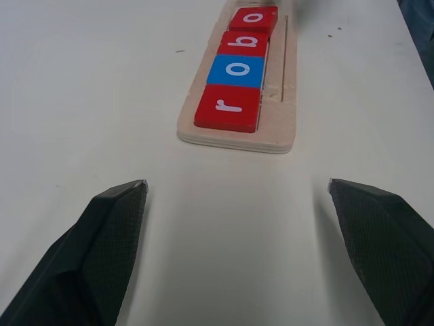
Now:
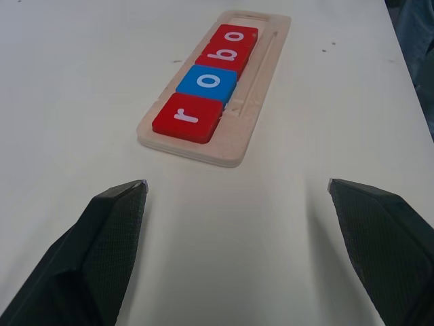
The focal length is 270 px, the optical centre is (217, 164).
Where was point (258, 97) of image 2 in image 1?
[291, 81]
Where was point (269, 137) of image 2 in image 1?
[312, 120]
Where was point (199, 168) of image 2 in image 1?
[250, 158]
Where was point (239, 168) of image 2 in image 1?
[291, 153]
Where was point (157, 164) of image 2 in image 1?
[206, 159]
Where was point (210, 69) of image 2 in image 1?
[235, 57]
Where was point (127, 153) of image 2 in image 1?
[170, 152]
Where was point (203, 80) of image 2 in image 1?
[232, 69]
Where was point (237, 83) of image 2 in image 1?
[265, 69]
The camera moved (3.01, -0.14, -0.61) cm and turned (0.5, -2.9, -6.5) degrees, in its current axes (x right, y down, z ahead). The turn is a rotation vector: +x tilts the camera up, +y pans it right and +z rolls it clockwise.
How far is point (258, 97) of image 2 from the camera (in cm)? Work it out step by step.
Match in image 1: (291, 81)
Lens distortion: small
With the camera's turn undone = (291, 81) rotated by (-0.5, 2.9, 6.5) degrees = (315, 92)
Parallax in x = 315 − 258 = 57 px
Pixels from centre = 315 − 217 = 98 px
Depth = (focal length × move right − pixels from centre × move ahead) ÷ parallax = (270 × 3.01 − 98 × (-0.61)) ÷ 57 = (812.7 − (-59.78)) ÷ 57 = 872.48 ÷ 57 = 15.3 cm
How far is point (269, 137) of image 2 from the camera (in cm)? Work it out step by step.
Match in image 1: (312, 120)
Lens distortion: small
With the camera's turn undone = (312, 120) rotated by (-0.5, 2.9, 6.5) degrees = (332, 134)
Parallax in x = 332 − 269 = 63 px
Pixels from centre = 332 − 217 = 115 px
Depth = (focal length × move right − pixels from centre × move ahead) ÷ parallax = (270 × 3.01 − 115 × (-0.61)) ÷ 63 = (812.7 − (-70.15)) ÷ 63 = 882.85 ÷ 63 = 14.0 cm
